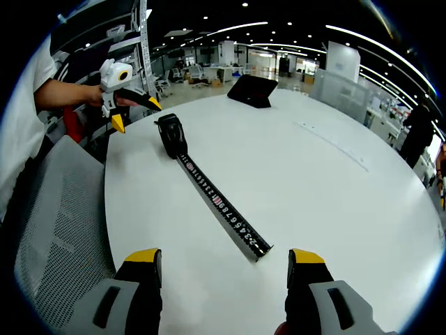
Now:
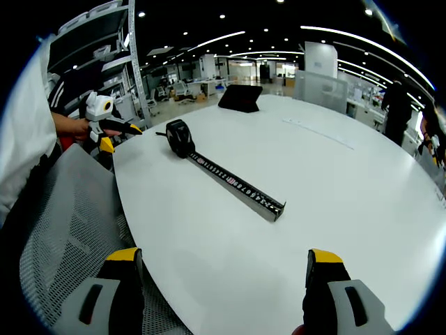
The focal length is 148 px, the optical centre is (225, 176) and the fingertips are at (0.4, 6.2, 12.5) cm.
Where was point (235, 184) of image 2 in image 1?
[220, 206]
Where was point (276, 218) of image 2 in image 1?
[258, 259]
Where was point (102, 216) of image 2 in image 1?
[86, 214]
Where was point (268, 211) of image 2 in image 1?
[251, 250]
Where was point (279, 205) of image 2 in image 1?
[266, 246]
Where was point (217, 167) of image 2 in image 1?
[205, 179]
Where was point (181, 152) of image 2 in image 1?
[171, 152]
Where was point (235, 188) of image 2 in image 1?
[219, 211]
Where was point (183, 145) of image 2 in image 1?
[174, 145]
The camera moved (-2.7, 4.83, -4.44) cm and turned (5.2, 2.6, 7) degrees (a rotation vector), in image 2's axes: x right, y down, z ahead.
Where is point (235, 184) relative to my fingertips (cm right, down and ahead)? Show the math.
In image 1: (220, 206)
Lens distortion: small
Without the rotation = (220, 206) rotated by (-5.2, -2.6, -7) degrees = (218, 221)
Parallax in y = 221 - 184 = 37 px
Pixels from centre = 221 - 176 = 45 px
Depth = (focal length * move down - pixels from centre * move ahead) / parallax = (148 * 4.83 - 45 * (-4.44)) / 37 = (714.84 - (-199.8)) / 37 = 914.64 / 37 = 24.7 cm
Right of the camera = (x - centre x) * depth / focal length = (235 - 225) * 24.7 / 148 = 1.7 cm
Down from the camera = (y - centre y) * depth / focal length = (184 - 176) * 24.7 / 148 = 1.3 cm
From the fingertips = (right, down, depth) - fingertips = (1.7, 1.3, 24.7) - (0.4, 6.2, 12.5) = (1.3, -4.9, 12.2) cm
Between the fingers? no
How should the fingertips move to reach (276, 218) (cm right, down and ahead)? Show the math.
In image 1: (258, 259)
Lens distortion: too large to triangulate
Estimated depth ≈ 19.5 cm
Right of the camera ≈ 7.2 cm
Down from the camera ≈ 5.9 cm
From the fingertips = (right, down, depth) - fingertips = (7.2, 5.9, 19.5) - (0.4, 6.2, 12.5) = (6.8, -0.3, 7.0) cm
Between the fingers? no
